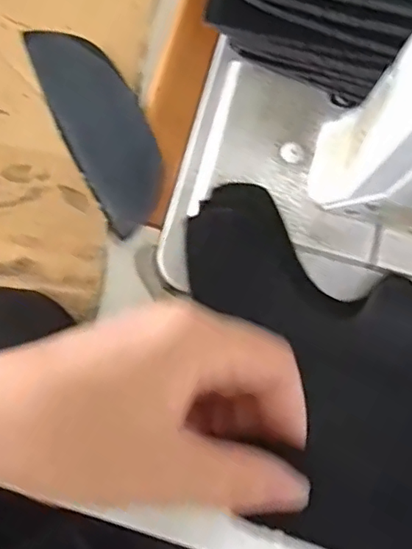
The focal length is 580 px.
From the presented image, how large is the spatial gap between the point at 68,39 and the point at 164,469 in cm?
29.1

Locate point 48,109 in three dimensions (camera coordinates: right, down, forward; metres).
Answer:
(-0.095, -0.100, 0.337)

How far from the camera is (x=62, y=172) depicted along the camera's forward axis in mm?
324

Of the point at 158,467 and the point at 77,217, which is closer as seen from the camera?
the point at 158,467

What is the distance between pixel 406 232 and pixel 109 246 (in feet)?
0.526

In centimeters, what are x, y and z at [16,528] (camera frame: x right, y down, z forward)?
(-14.2, 19.0, 43.2)

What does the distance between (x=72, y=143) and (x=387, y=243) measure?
0.185 m

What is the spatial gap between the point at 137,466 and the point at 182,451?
15mm

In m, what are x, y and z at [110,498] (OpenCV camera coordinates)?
(-0.028, 0.064, 0.168)

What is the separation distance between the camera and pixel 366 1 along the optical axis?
24.4 cm

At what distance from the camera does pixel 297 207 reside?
315mm

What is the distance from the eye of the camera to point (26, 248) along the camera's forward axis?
30.7 cm

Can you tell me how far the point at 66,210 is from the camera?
315 millimetres

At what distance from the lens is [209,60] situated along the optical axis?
0.346m

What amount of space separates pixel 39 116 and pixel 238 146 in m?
0.121

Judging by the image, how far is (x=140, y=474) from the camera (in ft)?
0.561

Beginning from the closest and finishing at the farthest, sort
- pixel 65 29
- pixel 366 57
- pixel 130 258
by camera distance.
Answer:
pixel 366 57 < pixel 130 258 < pixel 65 29

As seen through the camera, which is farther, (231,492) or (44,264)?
(44,264)

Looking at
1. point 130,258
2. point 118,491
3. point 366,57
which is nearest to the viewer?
point 118,491

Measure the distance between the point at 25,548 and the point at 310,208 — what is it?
0.327 m

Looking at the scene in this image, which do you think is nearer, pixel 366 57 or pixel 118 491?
pixel 118 491

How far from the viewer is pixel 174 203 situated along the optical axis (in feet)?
1.066

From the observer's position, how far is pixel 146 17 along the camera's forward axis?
1.234 feet
